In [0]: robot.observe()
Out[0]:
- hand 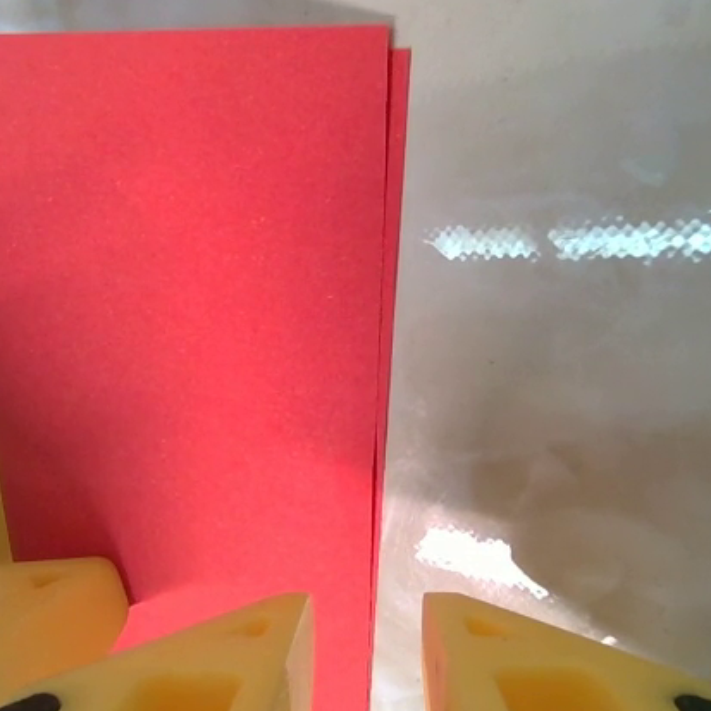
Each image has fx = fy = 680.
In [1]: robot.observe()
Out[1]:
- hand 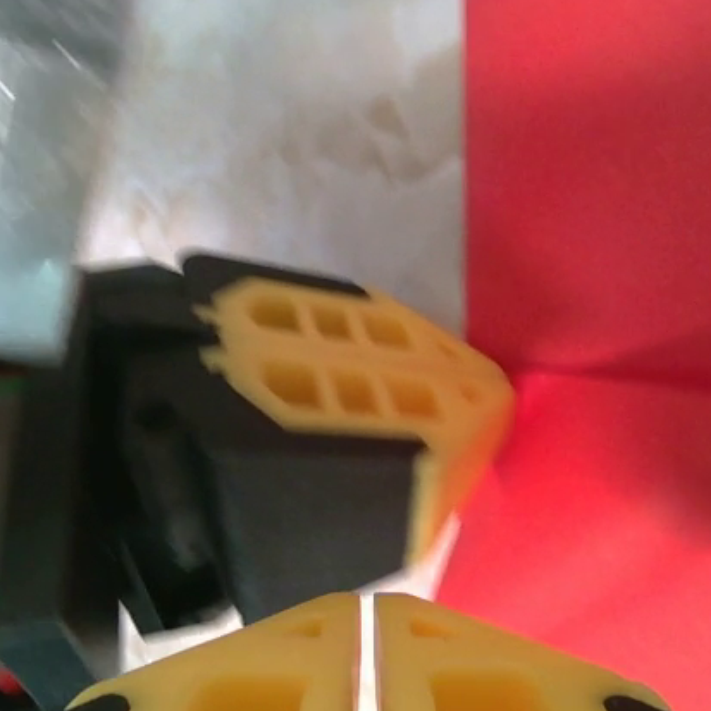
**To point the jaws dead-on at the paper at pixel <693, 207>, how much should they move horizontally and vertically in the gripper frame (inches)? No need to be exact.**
2 in to the right and 2 in up

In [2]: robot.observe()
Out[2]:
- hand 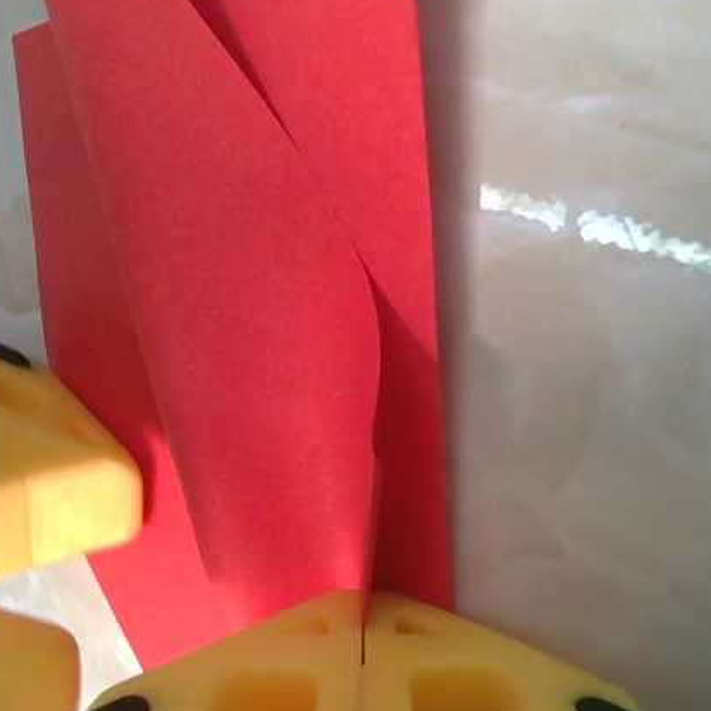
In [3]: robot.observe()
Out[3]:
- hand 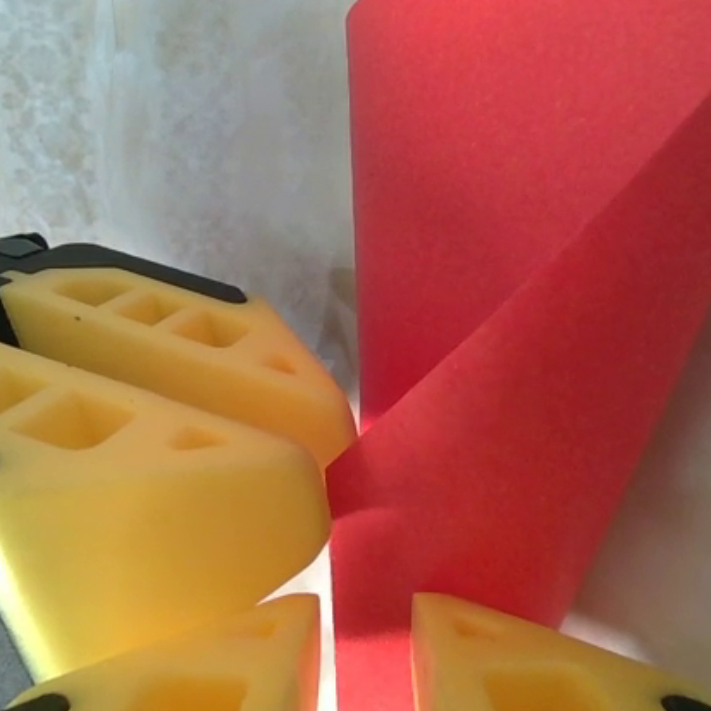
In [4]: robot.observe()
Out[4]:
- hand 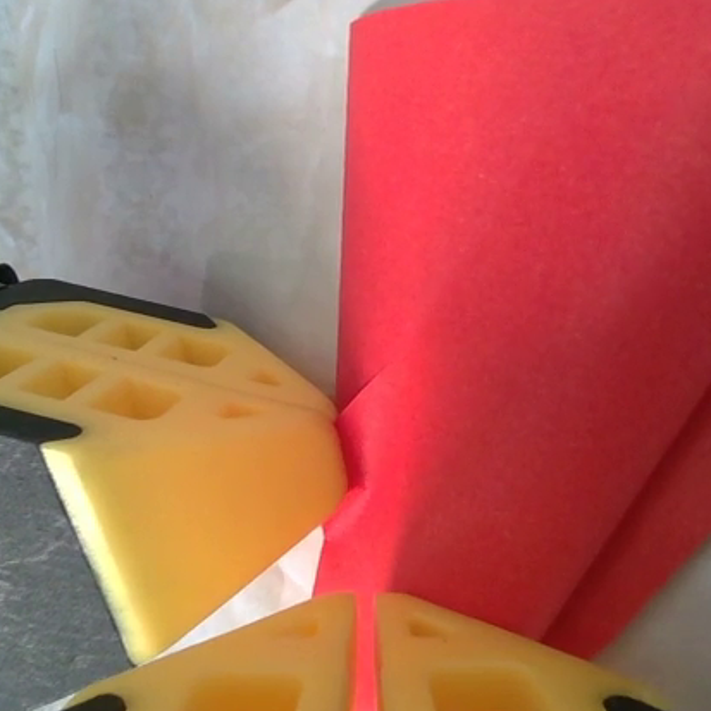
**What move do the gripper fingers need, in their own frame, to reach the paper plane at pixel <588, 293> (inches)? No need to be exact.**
1 in to the right, 2 in up and 0 in forward

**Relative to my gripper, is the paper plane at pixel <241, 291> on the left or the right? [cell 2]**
left

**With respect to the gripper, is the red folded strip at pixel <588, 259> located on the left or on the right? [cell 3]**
right

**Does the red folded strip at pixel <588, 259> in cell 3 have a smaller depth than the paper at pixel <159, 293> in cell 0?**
yep

